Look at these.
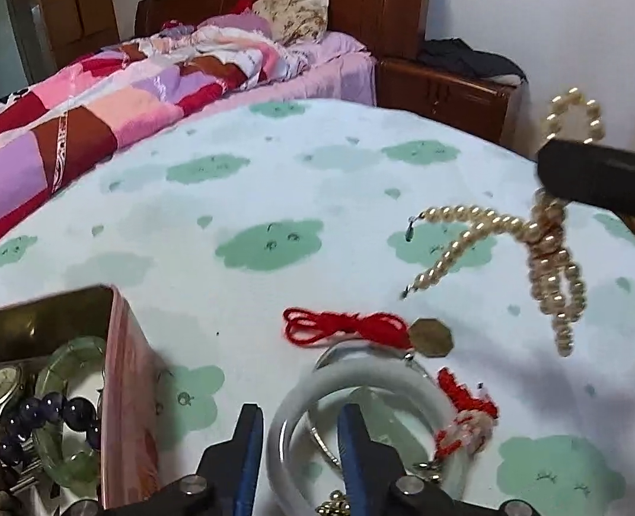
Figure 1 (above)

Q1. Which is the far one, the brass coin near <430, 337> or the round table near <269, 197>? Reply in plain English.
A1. Between the brass coin near <430, 337> and the round table near <269, 197>, the object deeper in the scene is the round table.

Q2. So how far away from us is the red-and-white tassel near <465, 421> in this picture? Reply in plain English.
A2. From the viewpoint of this photo, the red-and-white tassel near <465, 421> is 11.2cm away.

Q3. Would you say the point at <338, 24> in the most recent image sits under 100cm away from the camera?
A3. No

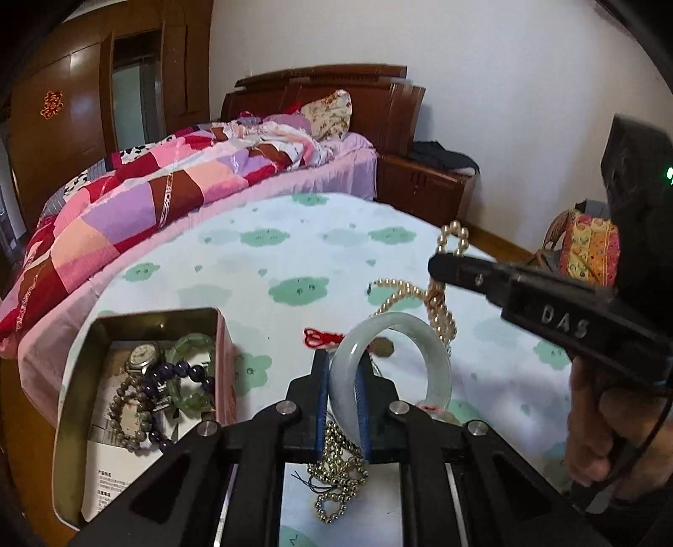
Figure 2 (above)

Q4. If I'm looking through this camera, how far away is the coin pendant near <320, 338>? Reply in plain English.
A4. The photo places the coin pendant near <320, 338> at a depth of 23.1cm.

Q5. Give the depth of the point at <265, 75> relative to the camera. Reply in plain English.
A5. From the viewpoint of this photo, the point at <265, 75> is 165.1cm away.

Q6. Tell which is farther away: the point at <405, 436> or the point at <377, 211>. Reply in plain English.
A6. Between the point at <405, 436> and the point at <377, 211>, the more distant from the lens is the point at <377, 211>.

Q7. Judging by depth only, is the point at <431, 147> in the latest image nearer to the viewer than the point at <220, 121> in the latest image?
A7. Yes

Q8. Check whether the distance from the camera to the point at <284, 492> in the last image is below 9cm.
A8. No

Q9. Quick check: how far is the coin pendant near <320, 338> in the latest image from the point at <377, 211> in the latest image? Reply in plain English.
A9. Measured point to point, the coin pendant near <320, 338> in the latest image and the point at <377, 211> in the latest image are 27.3cm apart.

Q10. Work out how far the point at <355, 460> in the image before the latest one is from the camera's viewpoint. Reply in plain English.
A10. From the lens, the point at <355, 460> in the image before the latest one is about 8.3cm away.

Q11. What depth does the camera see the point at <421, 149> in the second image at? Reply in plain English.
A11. The depth of the point at <421, 149> in the second image is 134.9cm.

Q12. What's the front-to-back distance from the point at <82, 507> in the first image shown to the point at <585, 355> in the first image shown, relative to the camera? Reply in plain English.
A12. Depth-wise, the point at <585, 355> in the first image shown exceeds the point at <82, 507> in the first image shown by 10.0cm.

